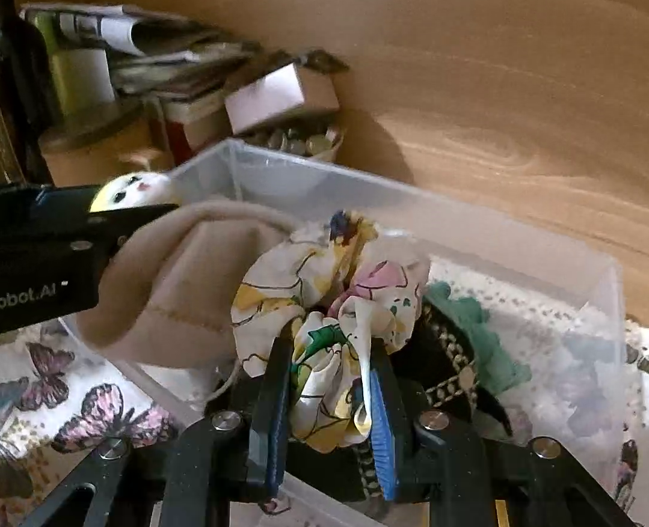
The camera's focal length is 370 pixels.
- range to pixel x=240, y=505: 0.138 meters
- est. distance the beige cloth seen at x=179, y=276 to the floral fabric scrunchie seen at x=328, y=295: 0.050 meters
- pixel x=403, y=106 distance to camera: 0.294 meters
- less depth (the floral fabric scrunchie seen at x=328, y=295 vs the ball seen at x=130, y=189): the floral fabric scrunchie
- the beige cloth seen at x=179, y=276 z distance from camera: 0.119 meters
- pixel x=504, y=131 → the ball seen at x=130, y=189 length: 0.274 meters
- depth reading for pixel x=421, y=145: 0.309 meters
